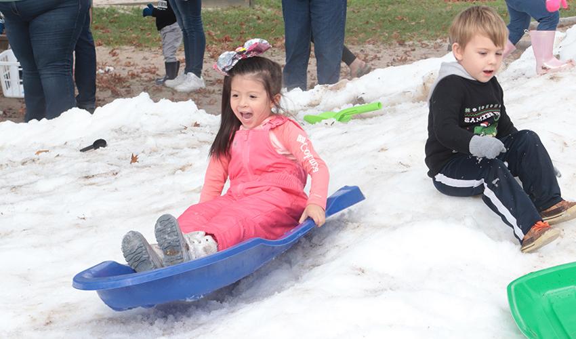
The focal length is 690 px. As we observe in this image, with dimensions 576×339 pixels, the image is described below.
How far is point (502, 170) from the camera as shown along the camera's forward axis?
281 centimetres

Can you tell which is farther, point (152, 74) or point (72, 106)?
point (152, 74)

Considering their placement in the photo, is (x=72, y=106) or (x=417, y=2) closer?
(x=72, y=106)

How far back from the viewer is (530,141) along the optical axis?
2.92m

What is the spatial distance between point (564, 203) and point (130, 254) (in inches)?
68.5

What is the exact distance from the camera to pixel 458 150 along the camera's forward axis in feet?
9.41

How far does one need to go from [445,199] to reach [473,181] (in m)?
0.22

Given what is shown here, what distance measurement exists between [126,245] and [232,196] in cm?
70

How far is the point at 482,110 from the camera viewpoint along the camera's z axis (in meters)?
2.99

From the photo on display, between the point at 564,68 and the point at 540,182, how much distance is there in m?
2.77

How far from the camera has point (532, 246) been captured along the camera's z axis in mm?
2605

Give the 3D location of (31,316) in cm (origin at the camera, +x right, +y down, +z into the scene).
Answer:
(-99, 57, 266)

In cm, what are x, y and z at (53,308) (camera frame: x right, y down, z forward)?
(-93, 55, 274)

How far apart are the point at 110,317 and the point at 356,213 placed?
1199 millimetres

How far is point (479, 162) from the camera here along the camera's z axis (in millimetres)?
2928

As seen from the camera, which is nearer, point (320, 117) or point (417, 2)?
point (320, 117)

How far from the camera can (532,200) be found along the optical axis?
9.61 feet

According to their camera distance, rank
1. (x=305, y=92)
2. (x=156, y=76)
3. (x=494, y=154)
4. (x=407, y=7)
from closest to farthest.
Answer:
(x=494, y=154), (x=305, y=92), (x=156, y=76), (x=407, y=7)

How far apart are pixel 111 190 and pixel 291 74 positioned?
2.47 meters

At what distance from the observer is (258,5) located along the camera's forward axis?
16031mm

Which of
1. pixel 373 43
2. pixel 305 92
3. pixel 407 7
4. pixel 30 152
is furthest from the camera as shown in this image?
pixel 407 7

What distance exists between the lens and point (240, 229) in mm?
2803

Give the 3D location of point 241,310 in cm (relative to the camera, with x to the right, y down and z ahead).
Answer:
(-16, 50, 243)
